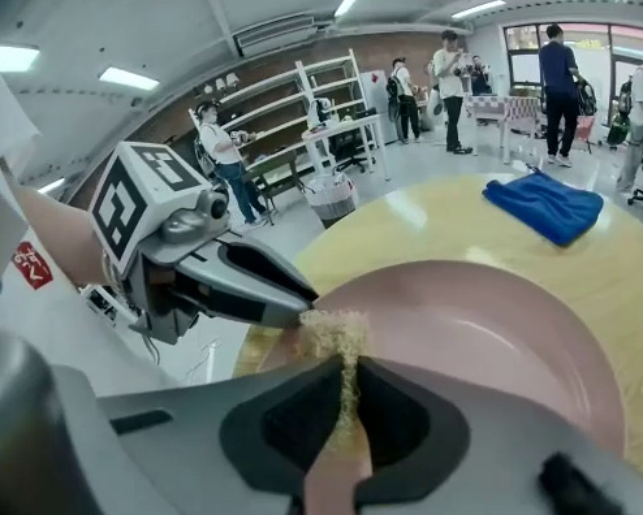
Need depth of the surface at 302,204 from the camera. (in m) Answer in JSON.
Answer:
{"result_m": 2.45}
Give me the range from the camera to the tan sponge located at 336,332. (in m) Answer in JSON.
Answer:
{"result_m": 0.12}
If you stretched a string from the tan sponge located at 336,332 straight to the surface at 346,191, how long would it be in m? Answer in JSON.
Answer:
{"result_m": 1.54}
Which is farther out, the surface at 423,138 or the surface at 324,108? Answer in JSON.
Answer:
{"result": "surface at 423,138"}
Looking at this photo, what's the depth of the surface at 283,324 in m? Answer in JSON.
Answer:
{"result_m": 0.15}
